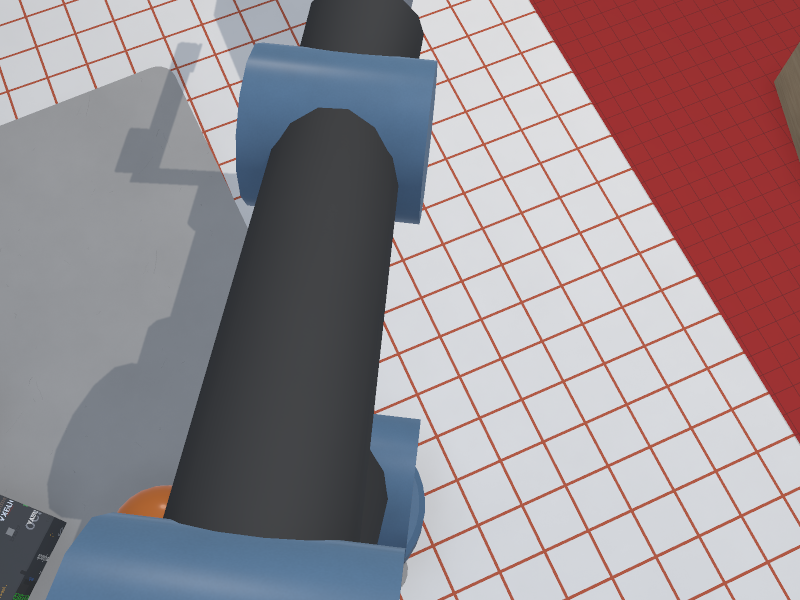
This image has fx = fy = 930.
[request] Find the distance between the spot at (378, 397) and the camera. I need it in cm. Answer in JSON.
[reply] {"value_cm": 68.0}
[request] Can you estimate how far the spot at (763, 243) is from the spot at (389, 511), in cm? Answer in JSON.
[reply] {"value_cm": 144.3}
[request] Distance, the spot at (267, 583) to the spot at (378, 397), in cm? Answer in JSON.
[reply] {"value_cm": 43.9}
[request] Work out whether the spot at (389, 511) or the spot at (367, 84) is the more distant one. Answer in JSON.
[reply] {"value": "spot at (389, 511)"}
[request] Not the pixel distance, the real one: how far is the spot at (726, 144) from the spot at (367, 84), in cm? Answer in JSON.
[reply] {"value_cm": 155.6}
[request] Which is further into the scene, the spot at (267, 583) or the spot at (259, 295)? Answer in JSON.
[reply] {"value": "spot at (259, 295)"}
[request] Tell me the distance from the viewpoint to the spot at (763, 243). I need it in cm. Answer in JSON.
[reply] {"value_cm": 174.9}
